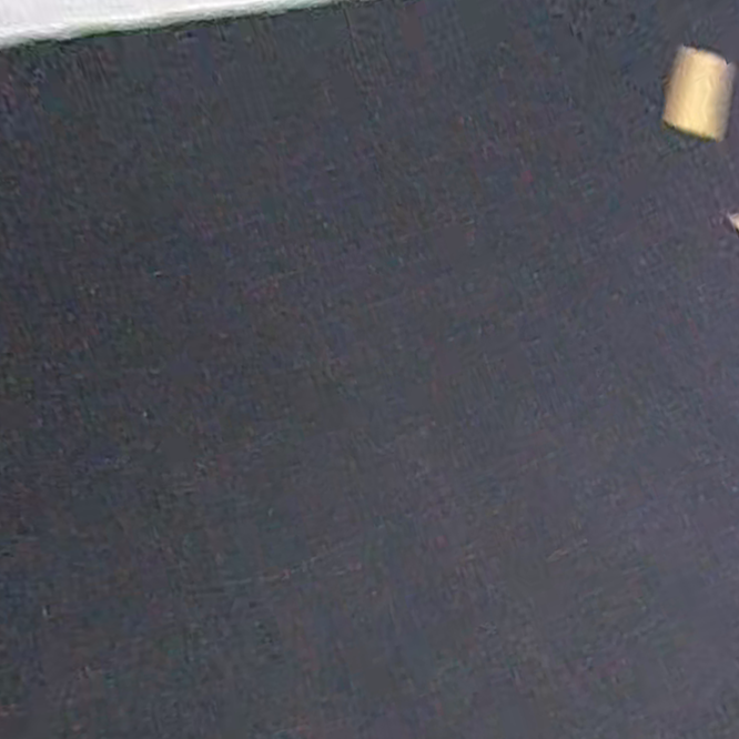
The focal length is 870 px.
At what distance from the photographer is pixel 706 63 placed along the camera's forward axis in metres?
1.084

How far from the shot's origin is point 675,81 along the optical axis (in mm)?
1058

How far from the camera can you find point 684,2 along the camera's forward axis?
4.155 ft

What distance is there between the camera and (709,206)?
55.75 inches

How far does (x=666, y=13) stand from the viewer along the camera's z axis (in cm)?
125.9

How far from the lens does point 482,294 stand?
3.454 ft

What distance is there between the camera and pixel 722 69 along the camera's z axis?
1101 mm
